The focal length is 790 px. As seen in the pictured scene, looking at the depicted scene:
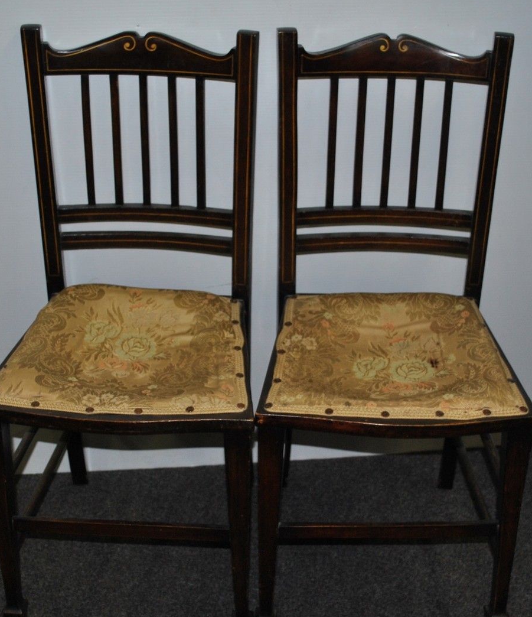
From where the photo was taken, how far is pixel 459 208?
1638 mm

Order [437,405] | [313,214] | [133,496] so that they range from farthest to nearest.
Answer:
[133,496]
[313,214]
[437,405]

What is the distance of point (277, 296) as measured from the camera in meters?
1.58

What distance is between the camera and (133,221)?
1528mm

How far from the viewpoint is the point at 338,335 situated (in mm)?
1460

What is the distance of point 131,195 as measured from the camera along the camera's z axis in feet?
5.22

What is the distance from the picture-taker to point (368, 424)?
4.10 ft

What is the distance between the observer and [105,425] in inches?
49.4

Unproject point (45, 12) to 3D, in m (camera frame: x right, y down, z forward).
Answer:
(-0.40, -0.54, 1.44)

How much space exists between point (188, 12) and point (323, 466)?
1057 mm

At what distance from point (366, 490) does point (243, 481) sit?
0.60 meters

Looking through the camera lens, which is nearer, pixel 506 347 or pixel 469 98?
pixel 469 98

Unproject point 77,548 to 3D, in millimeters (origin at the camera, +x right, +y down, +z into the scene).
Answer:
(-397, 504, 1656)

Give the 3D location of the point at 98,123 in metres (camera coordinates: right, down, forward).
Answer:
(-0.32, -0.36, 1.53)

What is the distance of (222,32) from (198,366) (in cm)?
62

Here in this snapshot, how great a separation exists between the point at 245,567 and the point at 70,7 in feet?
3.44

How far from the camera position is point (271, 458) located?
1307mm

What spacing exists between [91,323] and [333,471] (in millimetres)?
730

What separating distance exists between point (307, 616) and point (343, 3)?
1.15 m

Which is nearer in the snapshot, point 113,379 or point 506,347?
point 113,379

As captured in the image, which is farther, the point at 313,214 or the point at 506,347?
the point at 506,347

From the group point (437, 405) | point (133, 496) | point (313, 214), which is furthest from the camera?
point (133, 496)

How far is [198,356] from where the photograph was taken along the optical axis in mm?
1400
